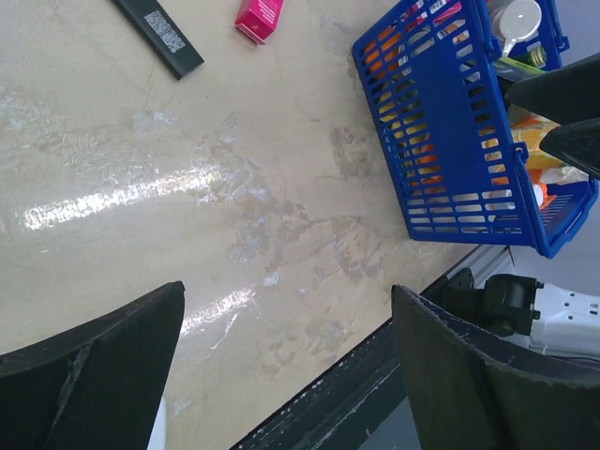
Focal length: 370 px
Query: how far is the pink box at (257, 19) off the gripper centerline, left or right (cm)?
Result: 4.6cm to the left
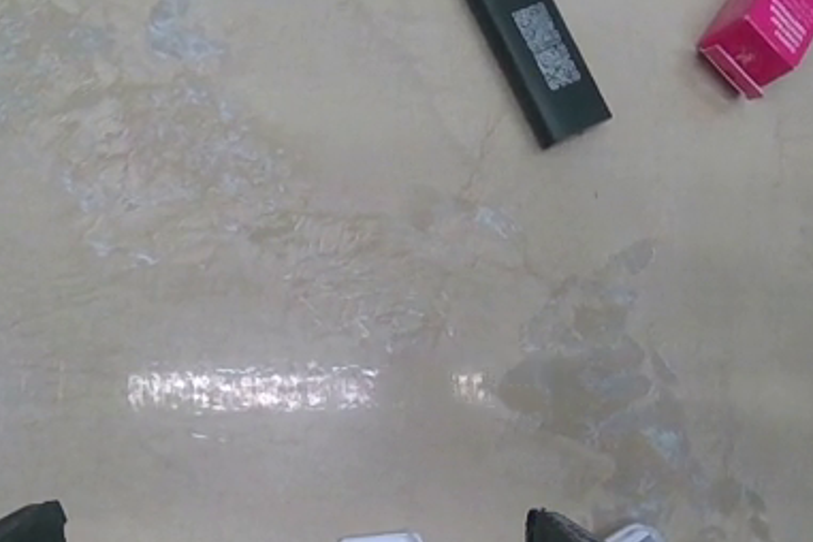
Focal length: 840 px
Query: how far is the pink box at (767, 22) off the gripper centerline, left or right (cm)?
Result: 22.0cm to the right
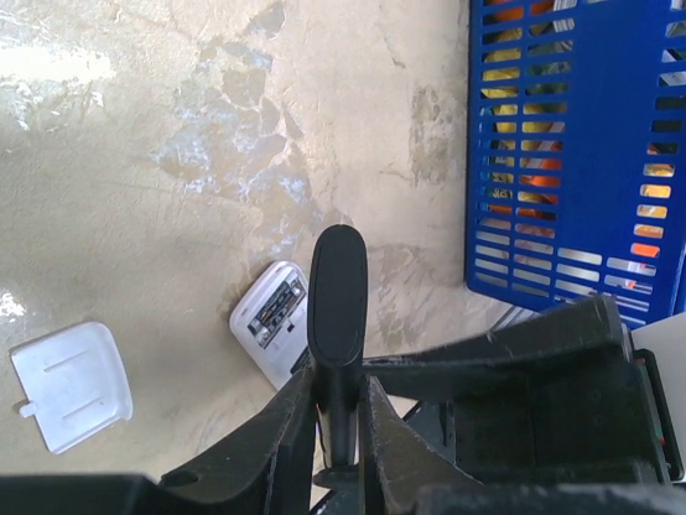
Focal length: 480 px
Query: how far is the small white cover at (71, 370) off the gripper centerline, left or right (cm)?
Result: 11.3cm to the left
